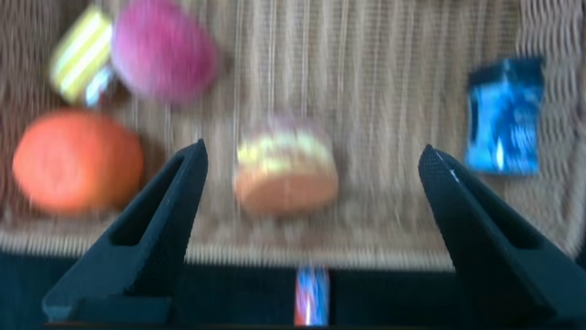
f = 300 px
**Next: the surface at [62, 202] or the surface at [465, 122], which is closer to the camera?**
surface at [62, 202]

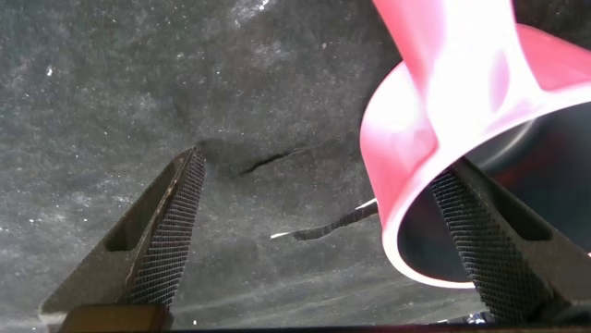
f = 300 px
**Next: the pan wall at pixel [434, 139] or the surface at [389, 92], which is closer to the camera?**
pan wall at pixel [434, 139]

